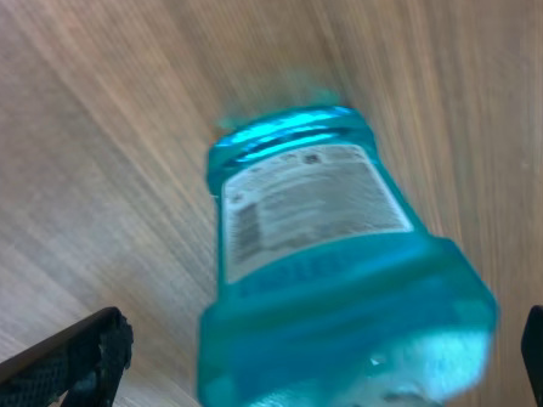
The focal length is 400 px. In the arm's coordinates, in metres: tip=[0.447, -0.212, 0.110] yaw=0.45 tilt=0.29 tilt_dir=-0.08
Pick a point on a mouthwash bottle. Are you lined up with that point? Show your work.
Mouthwash bottle: pixel (348, 322)
Going straight down, the gripper lands at: (310, 288)
Error right in the picture ≈ 0.007 m
Error up in the picture ≈ -0.001 m
Picture right, in the arm's axes = (cos(yaw), sin(yaw)) = (cos(0.45), sin(0.45)) = (0.900, 0.435)
Picture up, in the arm's axes = (-sin(yaw), cos(yaw)) = (-0.435, 0.900)
Move = error right × picture right + error up × picture up = 0.007 × (0.900, 0.435) + (-0.001) × (-0.435, 0.900) = (0.007, 0.002) m
New position = tip + move = (0.447, -0.212) + (0.007, 0.002) = (0.454, -0.210) m
Length of the move = √(0.007² + 0.002²) = 0.007 m
Lined up (within 0.02 m)? 0.007 < 0.02, so yes
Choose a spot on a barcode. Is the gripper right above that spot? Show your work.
Barcode: pixel (245, 230)
Going straight down, the gripper lands at: (310, 288)
Error right in the picture ≈ -0.015 m
Error up in the picture ≈ -0.007 m, ignoring height (the point only appears above the landing spot because of the viewpoint)
Picture right, in the arm's axes = (cos(yaw), sin(yaw)) = (cos(0.45), sin(0.45)) = (0.900, 0.435)
Picture up, in the arm's axes = (-sin(yaw), cos(yaw)) = (-0.435, 0.900)
Move = error right × picture right + error up × picture up = -0.015 × (0.900, 0.435) + (-0.007) × (-0.435, 0.900) = (-0.010, -0.013) m
New position = tip + move = (0.447, -0.212) + (-0.010, -0.013) = (0.437, -0.225) m
Length of the move = √((-0.010)² + (-0.013)²) = 0.016 m
Lined up (within 0.02 m)? 0.016 < 0.02, so yes
